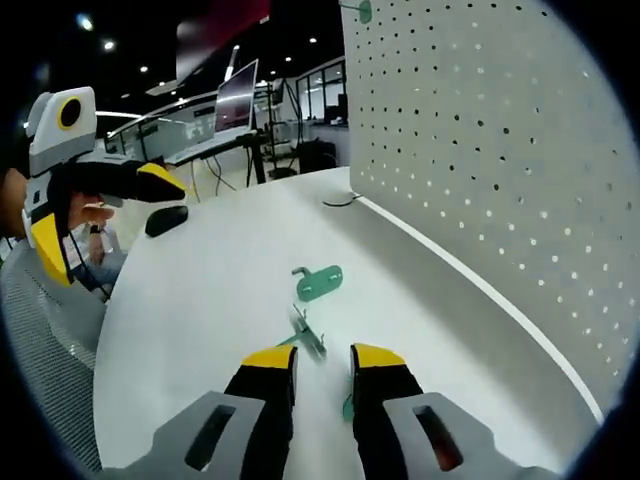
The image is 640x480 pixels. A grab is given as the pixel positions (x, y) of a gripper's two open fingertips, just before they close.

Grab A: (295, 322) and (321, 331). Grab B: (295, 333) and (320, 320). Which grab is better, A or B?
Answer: B

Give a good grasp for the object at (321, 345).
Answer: [[280, 343], [336, 314]]

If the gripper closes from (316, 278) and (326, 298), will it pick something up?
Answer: Yes

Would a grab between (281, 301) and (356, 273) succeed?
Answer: Yes

